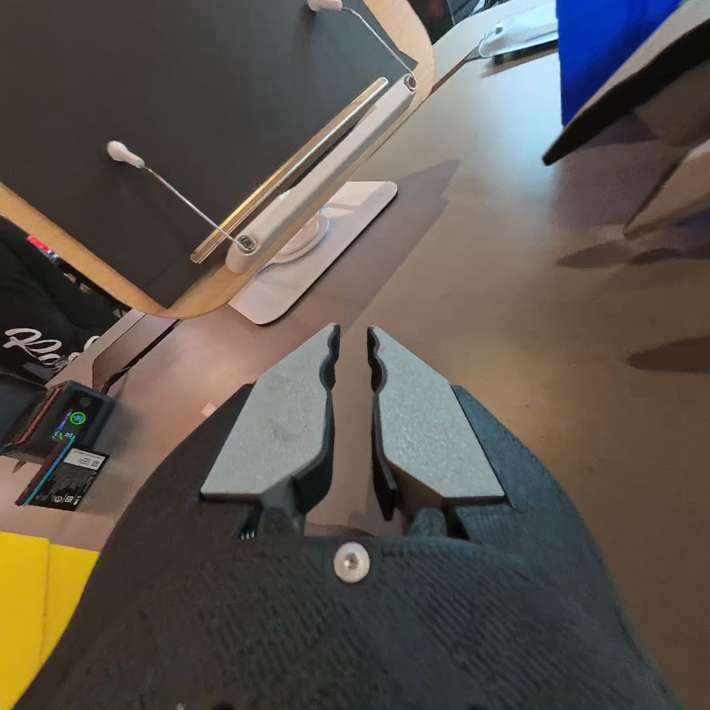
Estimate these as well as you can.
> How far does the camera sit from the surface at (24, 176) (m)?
0.166 m.
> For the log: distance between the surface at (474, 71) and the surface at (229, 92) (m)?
0.419 m.
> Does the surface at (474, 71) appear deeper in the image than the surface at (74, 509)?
Yes.
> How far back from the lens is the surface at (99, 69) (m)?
0.178 m.
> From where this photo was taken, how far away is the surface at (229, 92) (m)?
0.203 m.
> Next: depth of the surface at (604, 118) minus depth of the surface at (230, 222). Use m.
-0.056 m.
